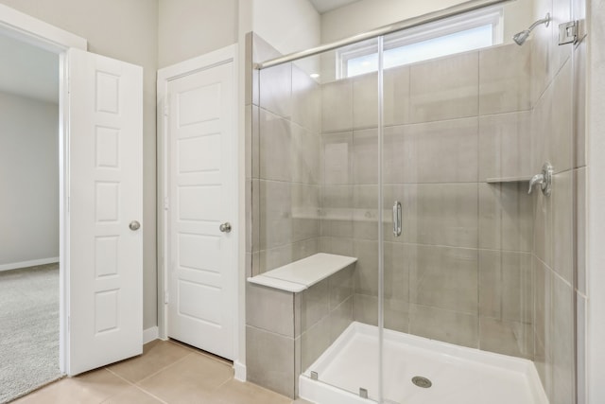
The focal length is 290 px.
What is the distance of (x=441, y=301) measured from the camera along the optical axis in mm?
2004

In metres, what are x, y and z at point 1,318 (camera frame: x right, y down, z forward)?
(-2.76, 1.07, 2.61)

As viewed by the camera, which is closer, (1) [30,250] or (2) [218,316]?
(2) [218,316]

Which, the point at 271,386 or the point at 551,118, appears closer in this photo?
the point at 551,118

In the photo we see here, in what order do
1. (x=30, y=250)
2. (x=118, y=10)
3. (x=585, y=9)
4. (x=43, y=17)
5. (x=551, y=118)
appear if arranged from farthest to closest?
(x=30, y=250) > (x=118, y=10) > (x=43, y=17) > (x=551, y=118) > (x=585, y=9)

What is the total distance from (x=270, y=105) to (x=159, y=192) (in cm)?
117

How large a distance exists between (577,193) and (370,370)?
56.7 inches

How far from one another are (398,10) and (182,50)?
1.77 meters

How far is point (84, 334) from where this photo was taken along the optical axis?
183 cm

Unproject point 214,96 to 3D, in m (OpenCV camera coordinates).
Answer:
(-0.65, -0.77, 2.09)

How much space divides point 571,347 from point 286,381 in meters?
1.35

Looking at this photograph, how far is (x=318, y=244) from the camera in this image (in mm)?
2318

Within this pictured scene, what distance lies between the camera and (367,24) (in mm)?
2477

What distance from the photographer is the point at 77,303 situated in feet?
5.92

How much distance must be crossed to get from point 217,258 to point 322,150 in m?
1.16

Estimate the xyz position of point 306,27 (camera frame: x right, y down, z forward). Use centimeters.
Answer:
(4, -149, 245)

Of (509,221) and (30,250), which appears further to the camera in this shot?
(30,250)

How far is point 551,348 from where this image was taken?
1.36 meters

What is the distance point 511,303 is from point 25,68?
18.7 feet

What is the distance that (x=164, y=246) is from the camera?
2.30 m

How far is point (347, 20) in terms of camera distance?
2559 mm

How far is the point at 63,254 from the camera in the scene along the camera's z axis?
1810 mm

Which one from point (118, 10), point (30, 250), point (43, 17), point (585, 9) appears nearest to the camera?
point (585, 9)
